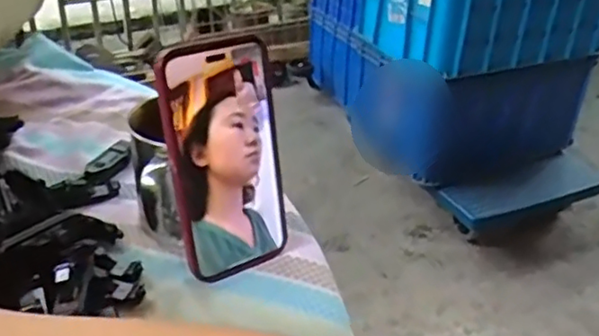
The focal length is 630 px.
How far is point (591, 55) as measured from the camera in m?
1.786

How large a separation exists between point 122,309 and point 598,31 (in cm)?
166.9

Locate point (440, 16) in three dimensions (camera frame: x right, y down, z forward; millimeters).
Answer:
(339, -366, 1522)

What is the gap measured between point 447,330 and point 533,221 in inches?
20.27

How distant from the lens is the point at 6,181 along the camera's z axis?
1.710 ft

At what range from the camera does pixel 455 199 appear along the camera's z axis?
177.1 centimetres

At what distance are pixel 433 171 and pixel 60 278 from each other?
145.7 centimetres

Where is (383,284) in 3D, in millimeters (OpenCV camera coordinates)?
(221, 306, 1660)

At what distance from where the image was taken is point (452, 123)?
168.6 cm

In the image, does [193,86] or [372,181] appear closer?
[193,86]

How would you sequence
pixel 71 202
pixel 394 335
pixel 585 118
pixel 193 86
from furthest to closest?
pixel 585 118 → pixel 394 335 → pixel 71 202 → pixel 193 86

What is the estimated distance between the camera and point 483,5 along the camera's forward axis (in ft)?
5.041

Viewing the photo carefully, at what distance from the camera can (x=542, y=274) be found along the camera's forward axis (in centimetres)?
169.1

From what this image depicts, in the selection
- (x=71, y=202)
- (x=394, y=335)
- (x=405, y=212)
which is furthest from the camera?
(x=405, y=212)

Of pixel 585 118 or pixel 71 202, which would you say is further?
pixel 585 118

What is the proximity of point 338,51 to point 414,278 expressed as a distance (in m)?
1.152

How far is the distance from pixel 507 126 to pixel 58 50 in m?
1.390

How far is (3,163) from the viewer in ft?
1.793

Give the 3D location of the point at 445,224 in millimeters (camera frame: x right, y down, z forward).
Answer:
(440, 169, 1901)

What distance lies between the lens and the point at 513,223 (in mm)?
1799

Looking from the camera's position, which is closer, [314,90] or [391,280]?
[391,280]

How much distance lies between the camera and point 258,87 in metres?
0.421

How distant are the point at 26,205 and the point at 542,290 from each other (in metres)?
1.482
